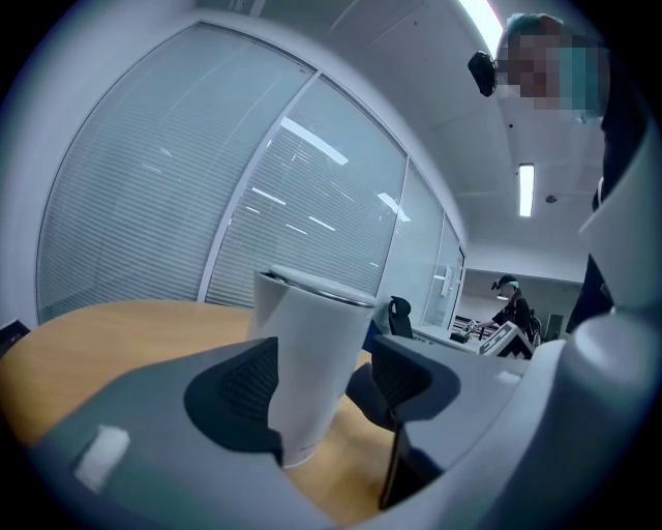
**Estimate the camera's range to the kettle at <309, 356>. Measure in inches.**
5.0 inches.

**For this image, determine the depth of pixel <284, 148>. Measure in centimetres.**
69.6 centimetres.

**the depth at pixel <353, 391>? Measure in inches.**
7.1 inches.

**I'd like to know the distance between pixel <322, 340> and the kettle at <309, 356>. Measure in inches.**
0.8 inches.

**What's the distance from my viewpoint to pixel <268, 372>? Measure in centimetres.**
7.1 centimetres.

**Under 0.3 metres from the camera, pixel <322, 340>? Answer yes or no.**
Yes.

